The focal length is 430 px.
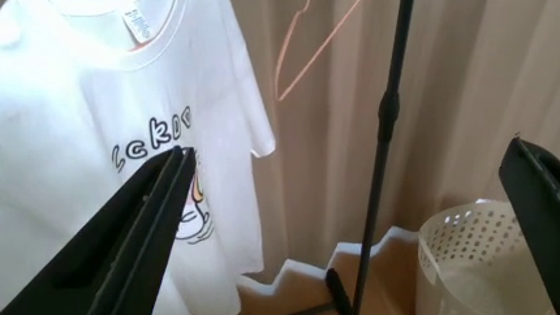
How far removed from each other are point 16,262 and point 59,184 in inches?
3.60

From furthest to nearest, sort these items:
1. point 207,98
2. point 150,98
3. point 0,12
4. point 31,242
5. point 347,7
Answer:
point 347,7
point 207,98
point 150,98
point 31,242
point 0,12

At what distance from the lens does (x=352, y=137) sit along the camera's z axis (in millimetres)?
1152

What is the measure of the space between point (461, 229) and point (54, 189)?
1131 millimetres

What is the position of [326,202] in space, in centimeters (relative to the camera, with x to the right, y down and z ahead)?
(13.4, 12.6, 119.3)

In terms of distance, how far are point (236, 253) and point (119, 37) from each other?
0.590 meters

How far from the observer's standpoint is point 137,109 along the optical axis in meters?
0.584

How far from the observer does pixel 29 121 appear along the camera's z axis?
17.84 inches

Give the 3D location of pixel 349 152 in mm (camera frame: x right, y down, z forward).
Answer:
(198, -13, 1182)

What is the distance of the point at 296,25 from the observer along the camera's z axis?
87.1 centimetres

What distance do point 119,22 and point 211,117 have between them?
24.6 cm

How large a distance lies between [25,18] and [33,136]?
11.4cm

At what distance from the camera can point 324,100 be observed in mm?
966

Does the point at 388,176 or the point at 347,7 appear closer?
the point at 347,7

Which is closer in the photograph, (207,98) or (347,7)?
(207,98)

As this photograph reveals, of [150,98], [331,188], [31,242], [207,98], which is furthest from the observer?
[331,188]

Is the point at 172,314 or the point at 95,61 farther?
the point at 172,314

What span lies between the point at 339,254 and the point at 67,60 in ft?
3.859

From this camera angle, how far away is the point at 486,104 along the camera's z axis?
45.68 inches

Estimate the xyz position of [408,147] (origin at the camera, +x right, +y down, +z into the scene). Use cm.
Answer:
(37.6, -2.9, 121.9)

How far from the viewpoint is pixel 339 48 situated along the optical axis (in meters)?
0.897

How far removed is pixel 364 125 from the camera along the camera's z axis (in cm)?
112.6

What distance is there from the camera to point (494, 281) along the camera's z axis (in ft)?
4.310
